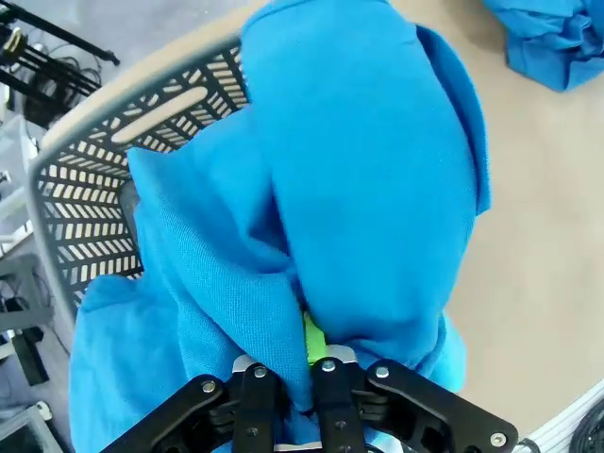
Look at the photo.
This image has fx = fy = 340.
**Question:** camera distance: the surface at <513, 174> less than the surface at <128, 125>? Yes or no?
**Answer:** No.

**Question:** The surface at <51, 312> — depth? No need to be exact. Write numbers in words.
**Answer:** One hundred twenty-seven centimetres.

**Question:** For the surface at <110, 131> and the surface at <61, 64>, which is farther from the camera?
**Answer:** The surface at <61, 64>.

**Question:** What's the depth to the surface at <580, 275>? No need to be exact. Write numbers in words.
**Answer:** Twenty-nine centimetres.

**Question:** How much distance lies between the surface at <51, 312> and the surface at <571, 200>, point to point? No need to be exact. Write numbers in words.
**Answer:** One hundred eighty-one centimetres.

**Question:** How far is the surface at <128, 125> away from the surface at <580, 275>? No need to be exact. Write numbers in words.
**Answer:** Forty-seven centimetres.

**Question:** What's the depth to the surface at <571, 200>? No need to be exact. Write numbers in words.
**Answer:** Twenty-nine centimetres.

